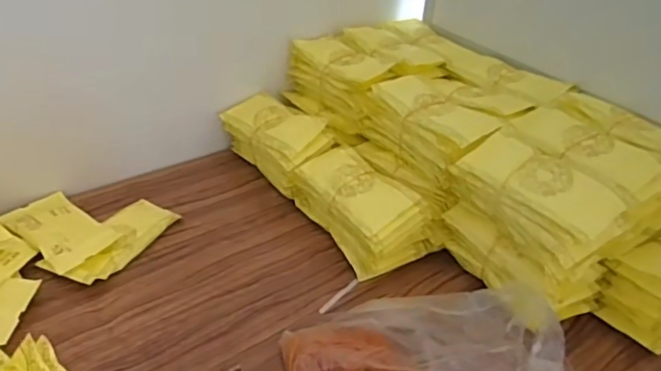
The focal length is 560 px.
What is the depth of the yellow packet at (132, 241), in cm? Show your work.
Endpoints: (81, 282), (166, 209)
Real span ≈ 14.3 cm
Span in pixels = √((166 − 81)² + (282 − 209)²) = 112 px
Depth = focal length × real span ÷ span in pixels = 560 × 14.3 ÷ 112 = 71.5 cm
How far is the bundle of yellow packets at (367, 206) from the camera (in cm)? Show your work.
Endpoints: (320, 155), (409, 262)
Real span ≈ 18.6 cm
Span in pixels = √((409 − 320)² + (262 − 155)²) = 139 px
Depth = focal length × real span ÷ span in pixels = 560 × 18.6 ÷ 139 = 74.9 cm
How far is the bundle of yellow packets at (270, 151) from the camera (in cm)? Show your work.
Endpoints: (219, 114), (335, 143)
Real span ≈ 18.2 cm
Span in pixels = √((335 − 219)² + (143 − 114)²) = 120 px
Depth = focal length × real span ÷ span in pixels = 560 × 18.2 ÷ 120 = 84.9 cm
